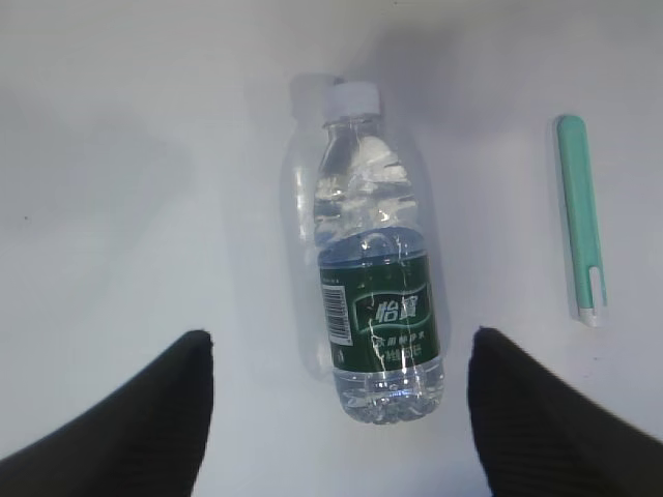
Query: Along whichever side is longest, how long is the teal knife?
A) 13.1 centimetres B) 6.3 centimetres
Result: A
